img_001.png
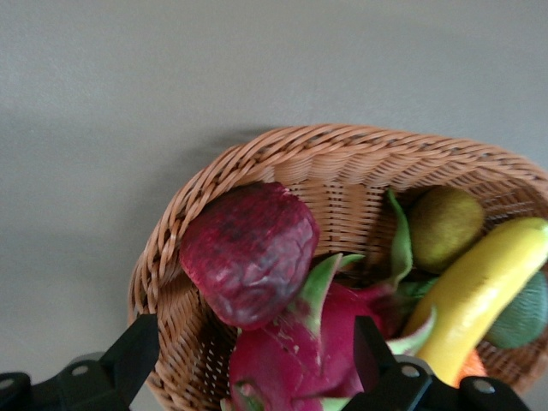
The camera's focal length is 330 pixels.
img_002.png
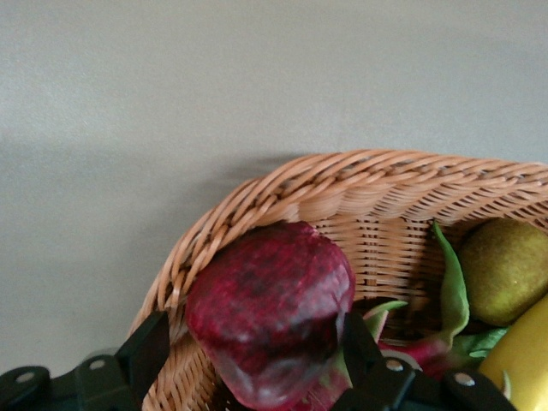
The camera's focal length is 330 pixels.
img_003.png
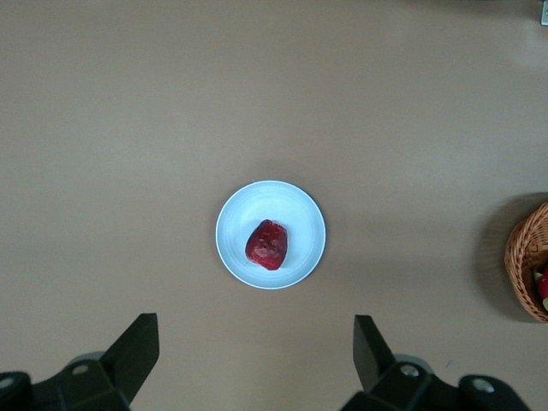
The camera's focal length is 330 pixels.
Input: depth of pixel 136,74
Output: 0.606 m
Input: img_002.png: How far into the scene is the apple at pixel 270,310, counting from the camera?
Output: 0.130 m
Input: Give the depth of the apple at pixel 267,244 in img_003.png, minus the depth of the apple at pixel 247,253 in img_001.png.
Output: 0.376 m
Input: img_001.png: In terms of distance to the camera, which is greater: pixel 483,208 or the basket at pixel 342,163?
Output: pixel 483,208
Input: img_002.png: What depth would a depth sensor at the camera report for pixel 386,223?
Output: 0.219 m
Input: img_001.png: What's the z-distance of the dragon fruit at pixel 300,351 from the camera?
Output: 0.181 m
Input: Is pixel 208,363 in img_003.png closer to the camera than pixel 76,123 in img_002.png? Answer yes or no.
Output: no
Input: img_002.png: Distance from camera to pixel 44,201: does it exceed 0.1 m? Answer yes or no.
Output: yes
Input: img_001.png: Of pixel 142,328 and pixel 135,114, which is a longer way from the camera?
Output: pixel 135,114
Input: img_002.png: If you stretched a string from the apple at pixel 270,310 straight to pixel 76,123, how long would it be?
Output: 0.158 m
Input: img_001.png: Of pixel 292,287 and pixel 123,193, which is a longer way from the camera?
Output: pixel 123,193
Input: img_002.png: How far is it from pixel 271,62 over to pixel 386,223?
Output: 0.127 m
